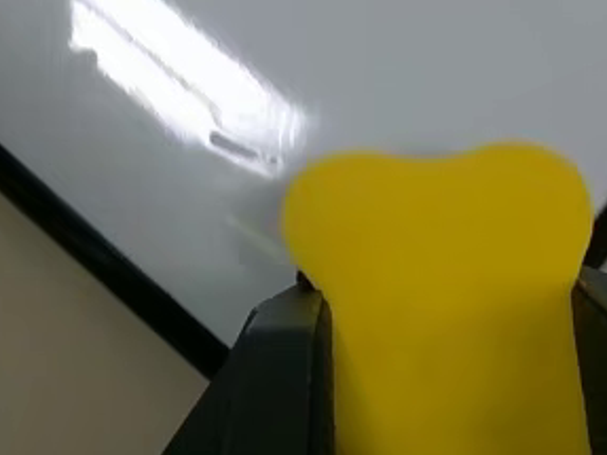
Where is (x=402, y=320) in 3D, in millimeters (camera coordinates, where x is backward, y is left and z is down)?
(-94, -11, 10)

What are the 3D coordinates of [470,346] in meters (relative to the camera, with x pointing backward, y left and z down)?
(-0.092, -0.019, 0.013)

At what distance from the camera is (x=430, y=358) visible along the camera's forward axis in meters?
0.091

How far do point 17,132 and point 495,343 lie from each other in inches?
2.89

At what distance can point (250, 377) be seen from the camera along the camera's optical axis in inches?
2.96

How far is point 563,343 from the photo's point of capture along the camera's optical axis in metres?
0.091

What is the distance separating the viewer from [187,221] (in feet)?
0.390

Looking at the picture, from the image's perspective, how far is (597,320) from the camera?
0.084 meters

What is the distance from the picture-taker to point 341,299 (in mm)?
95

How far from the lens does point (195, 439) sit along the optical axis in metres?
0.070

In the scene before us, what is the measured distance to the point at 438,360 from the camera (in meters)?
0.091

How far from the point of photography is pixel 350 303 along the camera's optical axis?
0.095 m

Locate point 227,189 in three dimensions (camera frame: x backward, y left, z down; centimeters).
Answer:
(-11.9, 1.1, -0.5)

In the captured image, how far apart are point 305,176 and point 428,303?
22 millimetres
